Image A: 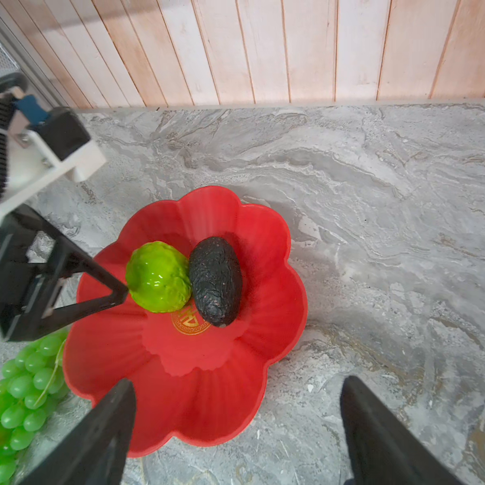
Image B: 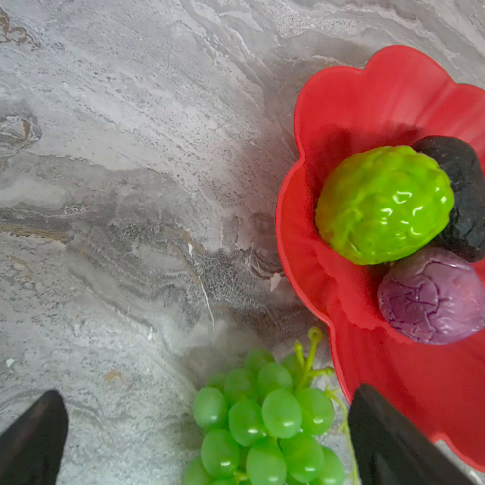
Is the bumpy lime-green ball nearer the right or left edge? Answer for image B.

right

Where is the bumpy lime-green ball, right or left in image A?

left

